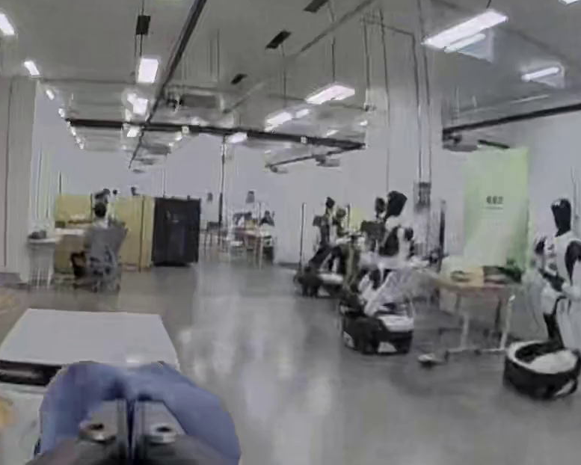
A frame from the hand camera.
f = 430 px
I'd like the distance from the camera to the point at (164, 119). Use a full sentence. -> The range from the camera to the point at (164, 119) is 7.53 m.
Say how far the point at (164, 119) is from the point at (69, 243). Use a full sentence. -> The 3D distance between the point at (164, 119) and the point at (69, 243) comes to 3.06 m.
I need to know which is nearer the camera, the point at (108, 297) or the point at (219, 153). Use a full sentence. -> Of the point at (219, 153) and the point at (108, 297), the one nearer the lens is the point at (108, 297).
With the point at (69, 243) as zero, what's the depth of the point at (265, 149)? Use a full sentence. -> Subtracting the depth of the point at (69, 243) from that of the point at (265, 149) gives 2.28 m.
Calculate the distance from the point at (4, 314) to the point at (108, 297). Use a full sentence. -> The Euclidean distance from the point at (4, 314) to the point at (108, 297) measures 1.55 m.
